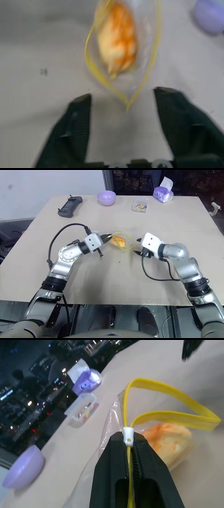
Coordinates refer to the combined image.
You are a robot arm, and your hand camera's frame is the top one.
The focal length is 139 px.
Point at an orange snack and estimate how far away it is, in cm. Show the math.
Pixel: (117, 38)
Opposite edges: (97, 42), (136, 37)
Span in the image = √((136 − 97)² + (42 − 37)²) = 39 px
Actual span ≈ 5.5 cm
Distance from the camera = focal length × actual span / span in the image = 139 × 5.5 / 39 = 19.6 cm
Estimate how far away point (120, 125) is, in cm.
15.2
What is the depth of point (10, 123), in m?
0.13
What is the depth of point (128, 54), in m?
0.19
